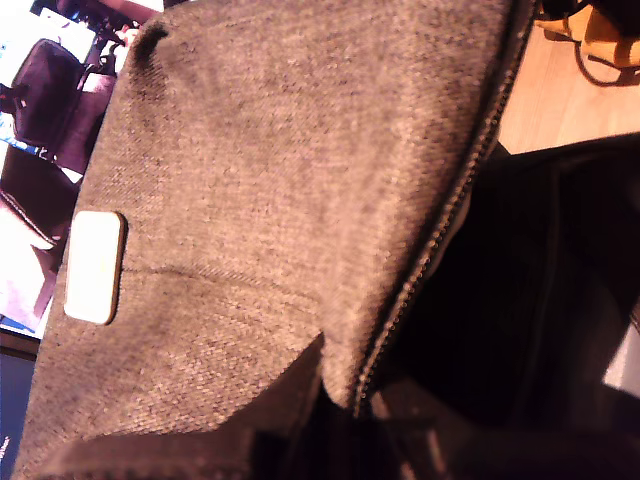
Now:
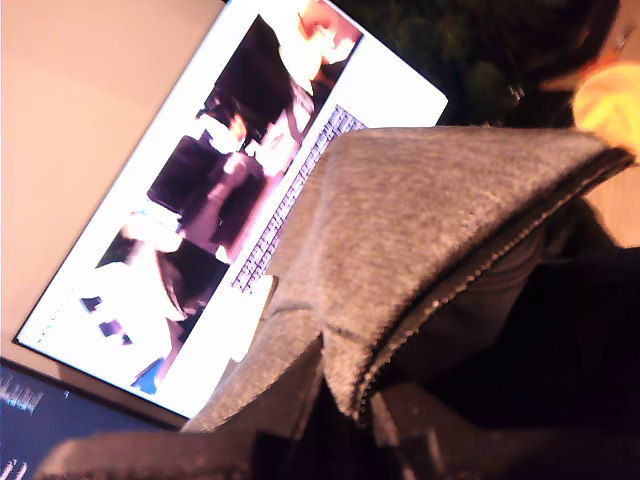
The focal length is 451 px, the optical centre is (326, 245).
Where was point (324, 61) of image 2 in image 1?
out of view
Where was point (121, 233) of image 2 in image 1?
out of view
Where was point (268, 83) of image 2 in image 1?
out of view
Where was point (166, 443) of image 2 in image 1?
on the gripper
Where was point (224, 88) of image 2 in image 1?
out of view
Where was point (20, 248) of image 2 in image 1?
out of view
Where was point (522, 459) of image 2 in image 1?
on the gripper
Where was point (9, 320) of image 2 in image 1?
out of view
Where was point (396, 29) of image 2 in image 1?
out of view
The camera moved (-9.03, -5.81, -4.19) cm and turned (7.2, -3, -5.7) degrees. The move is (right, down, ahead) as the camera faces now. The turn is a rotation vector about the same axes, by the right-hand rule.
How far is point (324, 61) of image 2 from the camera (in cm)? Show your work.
Same point in image 1: out of view, so can't triangulate
Estimated depth ≈ 59.0 cm
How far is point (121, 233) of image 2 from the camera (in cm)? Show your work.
Same point in image 1: out of view, so can't triangulate
Estimated depth ≈ 52.2 cm
